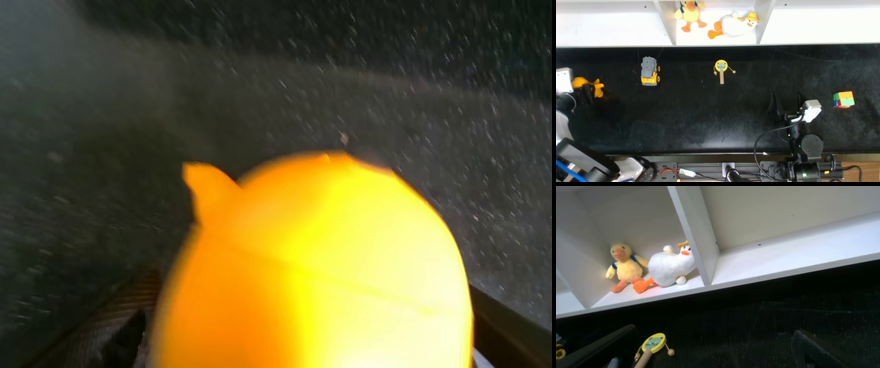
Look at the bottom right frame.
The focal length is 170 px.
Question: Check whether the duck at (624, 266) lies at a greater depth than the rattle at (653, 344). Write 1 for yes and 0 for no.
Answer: 1

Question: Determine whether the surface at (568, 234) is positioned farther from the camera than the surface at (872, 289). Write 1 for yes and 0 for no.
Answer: 1

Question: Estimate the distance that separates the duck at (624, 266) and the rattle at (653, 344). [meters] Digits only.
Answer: 0.232

